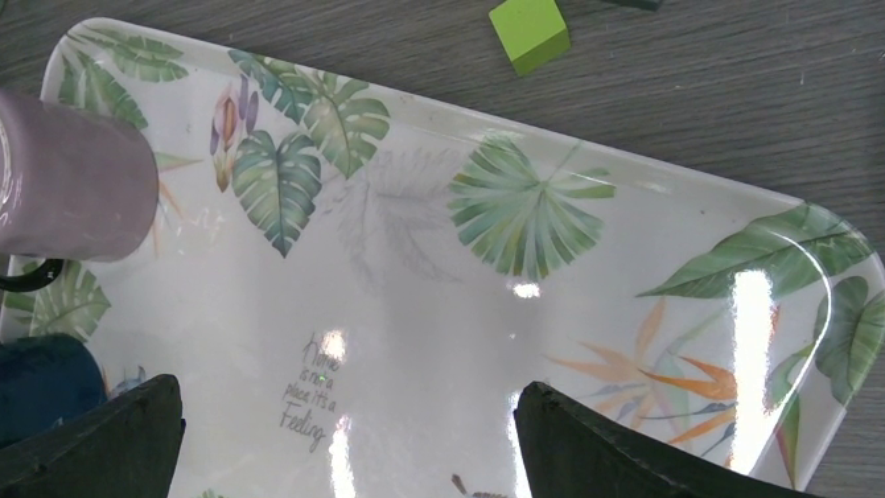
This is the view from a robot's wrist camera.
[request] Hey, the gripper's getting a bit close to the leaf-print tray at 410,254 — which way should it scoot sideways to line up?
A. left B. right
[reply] B
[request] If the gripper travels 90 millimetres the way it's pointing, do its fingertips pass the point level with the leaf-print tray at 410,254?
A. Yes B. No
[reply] B
